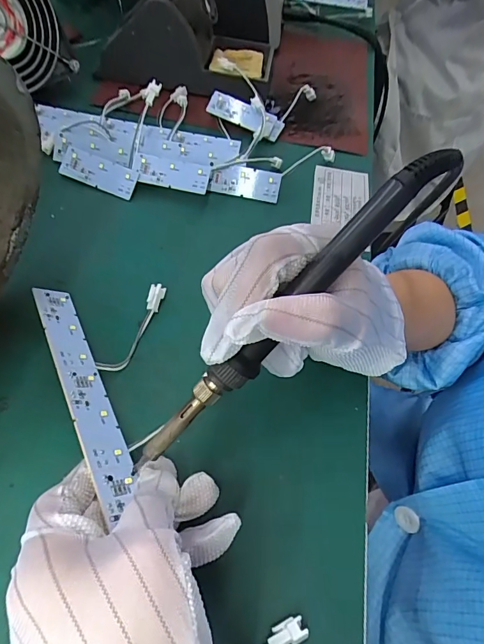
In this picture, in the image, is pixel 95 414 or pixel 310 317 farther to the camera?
pixel 95 414

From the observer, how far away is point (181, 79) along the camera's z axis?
45.7 cm

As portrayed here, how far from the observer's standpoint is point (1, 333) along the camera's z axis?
0.28 metres

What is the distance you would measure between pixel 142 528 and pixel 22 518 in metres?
0.09

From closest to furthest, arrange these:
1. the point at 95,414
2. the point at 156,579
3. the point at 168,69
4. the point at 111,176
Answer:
the point at 156,579 → the point at 95,414 → the point at 111,176 → the point at 168,69

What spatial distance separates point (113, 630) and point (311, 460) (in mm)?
142

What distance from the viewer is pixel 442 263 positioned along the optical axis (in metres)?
0.29

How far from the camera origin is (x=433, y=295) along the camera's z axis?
28.7 cm

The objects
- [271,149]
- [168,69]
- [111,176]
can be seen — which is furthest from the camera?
[168,69]

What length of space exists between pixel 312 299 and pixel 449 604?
199 millimetres

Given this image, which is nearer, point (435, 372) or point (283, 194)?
point (435, 372)

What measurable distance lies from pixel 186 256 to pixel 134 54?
11.59 inches

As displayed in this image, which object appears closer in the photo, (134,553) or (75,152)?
(134,553)

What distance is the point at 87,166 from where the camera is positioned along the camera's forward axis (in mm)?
345

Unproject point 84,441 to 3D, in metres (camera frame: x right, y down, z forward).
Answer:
(-0.081, 0.061, 0.212)

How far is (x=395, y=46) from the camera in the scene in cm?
85.4

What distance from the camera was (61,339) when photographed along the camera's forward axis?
25.1cm

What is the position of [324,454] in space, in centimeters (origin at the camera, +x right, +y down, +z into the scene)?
(5.0, 8.0, 25.1)

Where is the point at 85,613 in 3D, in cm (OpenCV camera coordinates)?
(-5.2, 9.7, 13.8)

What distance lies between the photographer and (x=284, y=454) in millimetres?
247

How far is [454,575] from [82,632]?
0.688ft

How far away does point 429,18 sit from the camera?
83.0 centimetres

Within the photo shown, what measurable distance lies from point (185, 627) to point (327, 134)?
1.402 ft
